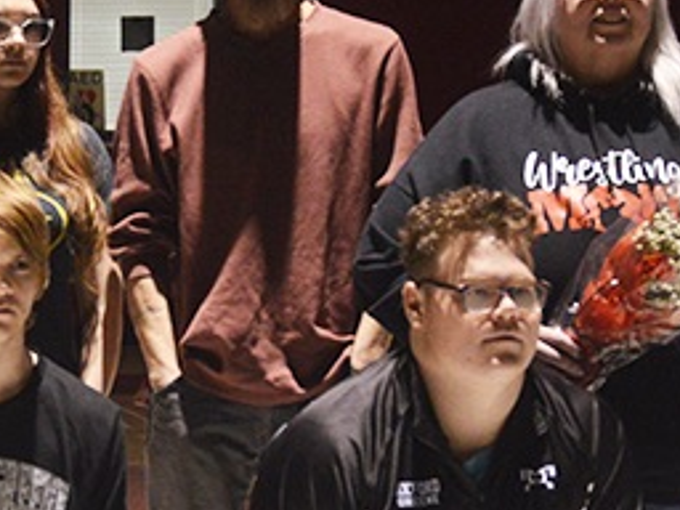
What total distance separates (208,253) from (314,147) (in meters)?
0.26

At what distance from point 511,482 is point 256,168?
943 mm

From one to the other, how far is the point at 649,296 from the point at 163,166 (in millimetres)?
1042

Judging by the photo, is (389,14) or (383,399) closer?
(383,399)

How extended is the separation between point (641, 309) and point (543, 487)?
293 mm

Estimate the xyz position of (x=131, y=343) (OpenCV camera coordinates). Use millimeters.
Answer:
(-1254, 536, 13804)

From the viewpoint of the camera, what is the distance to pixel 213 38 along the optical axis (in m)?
3.97

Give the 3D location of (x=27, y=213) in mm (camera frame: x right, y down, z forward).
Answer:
(-451, -60, 3306)

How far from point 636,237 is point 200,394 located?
98 centimetres

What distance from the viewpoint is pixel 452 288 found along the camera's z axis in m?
3.10

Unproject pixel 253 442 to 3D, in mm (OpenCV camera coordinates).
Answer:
(-148, 322, 3951)

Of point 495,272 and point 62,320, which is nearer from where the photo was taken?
point 495,272

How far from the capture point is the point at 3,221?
3265mm

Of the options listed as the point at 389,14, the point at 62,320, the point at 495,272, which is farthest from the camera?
the point at 389,14

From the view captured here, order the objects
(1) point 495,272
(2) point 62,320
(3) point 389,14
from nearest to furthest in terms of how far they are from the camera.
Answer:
1. (1) point 495,272
2. (2) point 62,320
3. (3) point 389,14

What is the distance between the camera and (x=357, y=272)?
3.48 metres

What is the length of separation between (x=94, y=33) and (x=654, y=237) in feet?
34.4

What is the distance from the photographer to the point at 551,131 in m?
3.42

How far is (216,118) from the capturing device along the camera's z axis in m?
3.94

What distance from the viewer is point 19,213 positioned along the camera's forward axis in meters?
3.29

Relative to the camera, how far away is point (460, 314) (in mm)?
3099

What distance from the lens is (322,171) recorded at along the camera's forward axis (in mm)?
3918

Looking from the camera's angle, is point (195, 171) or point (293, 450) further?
point (195, 171)
